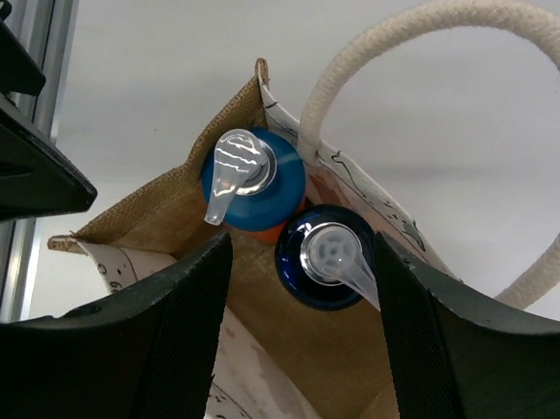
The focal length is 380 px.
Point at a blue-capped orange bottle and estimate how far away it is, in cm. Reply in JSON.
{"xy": [253, 172], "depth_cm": 15.8}
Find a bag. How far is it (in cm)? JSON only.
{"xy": [331, 352], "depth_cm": 30.6}
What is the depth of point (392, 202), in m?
0.179
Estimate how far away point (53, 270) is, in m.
0.322
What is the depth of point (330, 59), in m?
0.366
